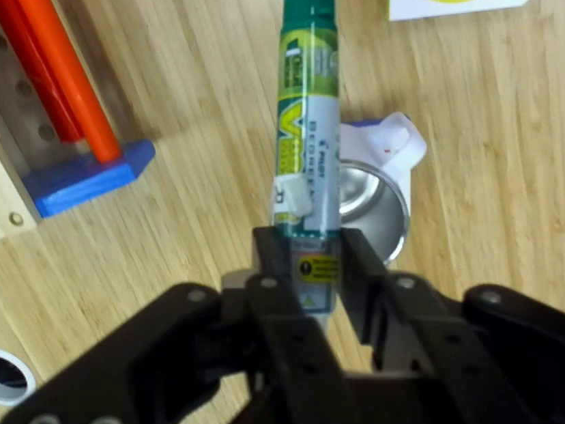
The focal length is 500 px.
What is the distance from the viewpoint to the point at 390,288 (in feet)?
0.43

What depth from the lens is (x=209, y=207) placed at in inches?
17.89

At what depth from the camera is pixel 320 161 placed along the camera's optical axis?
0.16 meters

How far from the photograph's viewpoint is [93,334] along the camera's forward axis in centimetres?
53.9

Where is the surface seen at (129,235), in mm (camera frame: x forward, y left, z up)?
(474, 148, -23)

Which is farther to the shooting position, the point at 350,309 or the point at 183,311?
the point at 350,309

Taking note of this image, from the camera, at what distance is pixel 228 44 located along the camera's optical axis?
1.265 ft

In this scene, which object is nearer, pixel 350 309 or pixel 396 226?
pixel 350 309

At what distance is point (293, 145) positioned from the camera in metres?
0.17

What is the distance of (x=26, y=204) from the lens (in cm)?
32.2

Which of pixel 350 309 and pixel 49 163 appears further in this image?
pixel 49 163

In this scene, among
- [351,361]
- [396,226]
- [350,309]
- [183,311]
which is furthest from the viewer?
[351,361]

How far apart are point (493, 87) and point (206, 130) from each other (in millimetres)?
224

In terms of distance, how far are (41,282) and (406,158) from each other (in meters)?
0.40

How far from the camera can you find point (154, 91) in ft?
1.33

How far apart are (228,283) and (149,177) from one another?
1.035ft

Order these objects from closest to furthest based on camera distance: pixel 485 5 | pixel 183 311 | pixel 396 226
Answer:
pixel 183 311 → pixel 396 226 → pixel 485 5

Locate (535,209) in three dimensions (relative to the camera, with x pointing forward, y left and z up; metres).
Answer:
(0.444, -0.207, 0.002)

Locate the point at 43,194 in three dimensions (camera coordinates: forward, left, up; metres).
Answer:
(0.338, 0.169, 0.012)

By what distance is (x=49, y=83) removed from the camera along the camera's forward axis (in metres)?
0.38

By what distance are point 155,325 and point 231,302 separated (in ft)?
0.08

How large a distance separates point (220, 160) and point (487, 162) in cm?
21.8

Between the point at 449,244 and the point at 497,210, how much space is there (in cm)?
4.7
